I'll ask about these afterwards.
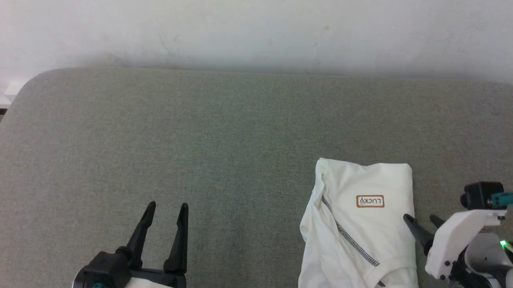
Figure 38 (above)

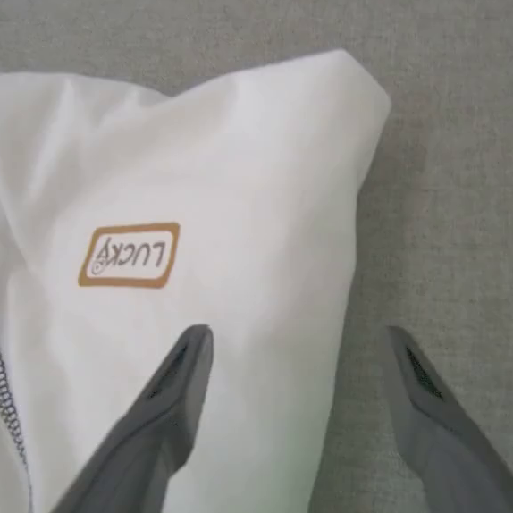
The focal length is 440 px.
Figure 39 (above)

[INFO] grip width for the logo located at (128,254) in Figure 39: 0.021 metres
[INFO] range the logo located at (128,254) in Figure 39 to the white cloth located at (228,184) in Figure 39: 0.042 metres
